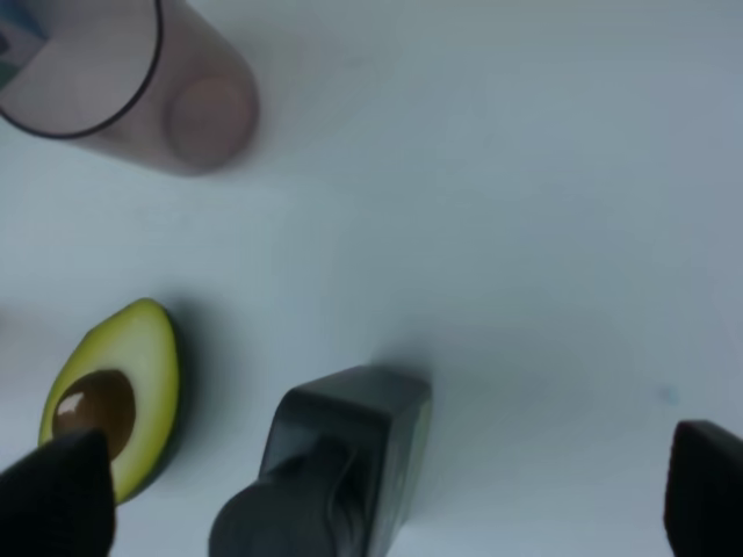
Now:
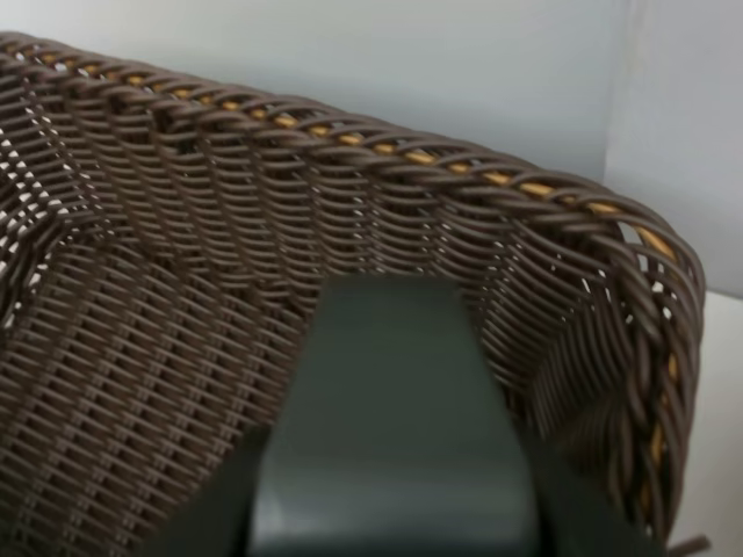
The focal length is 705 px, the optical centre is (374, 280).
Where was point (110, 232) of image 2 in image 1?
out of view
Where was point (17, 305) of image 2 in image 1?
out of view
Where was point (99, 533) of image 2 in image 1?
out of view
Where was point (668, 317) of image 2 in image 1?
out of view
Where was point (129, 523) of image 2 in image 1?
out of view
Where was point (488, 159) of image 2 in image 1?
out of view
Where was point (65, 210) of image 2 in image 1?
out of view
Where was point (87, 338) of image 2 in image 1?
out of view
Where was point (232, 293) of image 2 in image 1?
out of view
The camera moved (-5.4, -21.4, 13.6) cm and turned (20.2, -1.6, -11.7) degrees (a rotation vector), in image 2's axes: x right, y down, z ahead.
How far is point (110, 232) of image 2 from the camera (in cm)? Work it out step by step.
Match in image 1: out of view, so can't triangulate
Depth by eye: about 33.3 cm
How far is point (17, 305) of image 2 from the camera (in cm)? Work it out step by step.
Match in image 1: out of view, so can't triangulate
Depth by eye: about 32.8 cm
